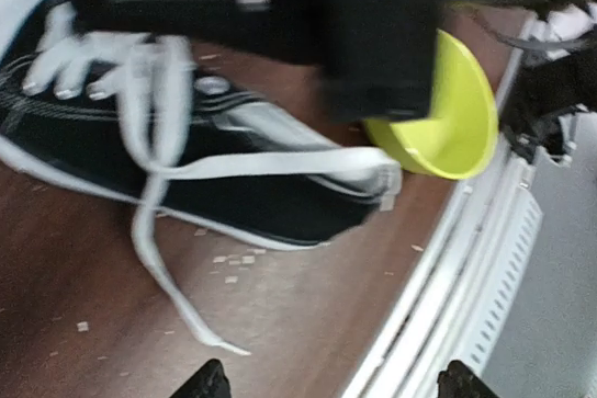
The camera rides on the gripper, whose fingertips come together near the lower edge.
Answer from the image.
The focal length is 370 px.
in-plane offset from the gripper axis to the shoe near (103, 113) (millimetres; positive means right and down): [-103, -59]
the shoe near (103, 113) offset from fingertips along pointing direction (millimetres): 79
